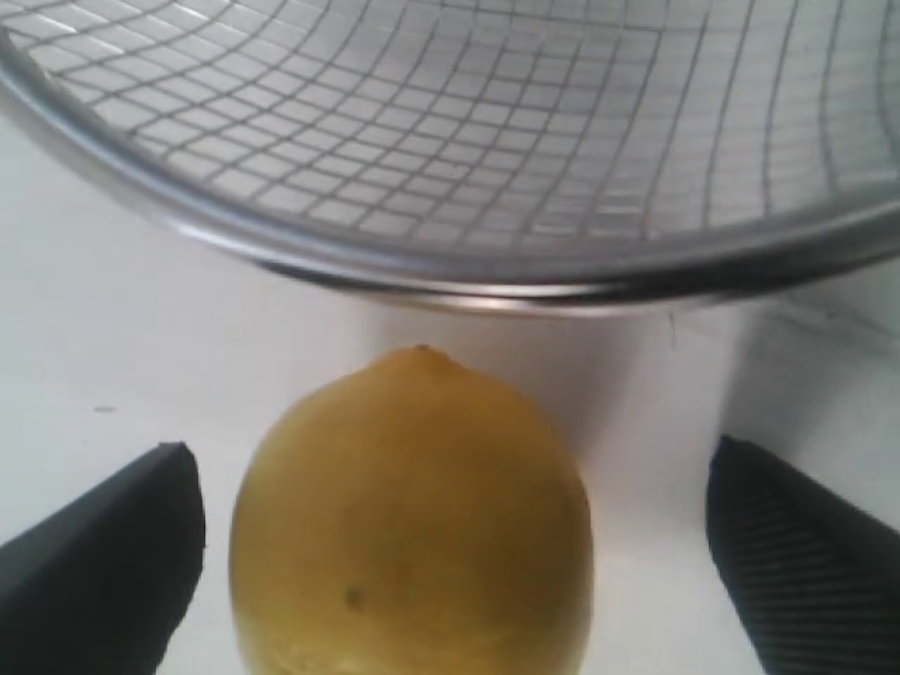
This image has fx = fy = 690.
Operator: How far apart are the jaw tips and the lemon at x=411, y=522 in millimetres?
Robot: It's 30 mm.
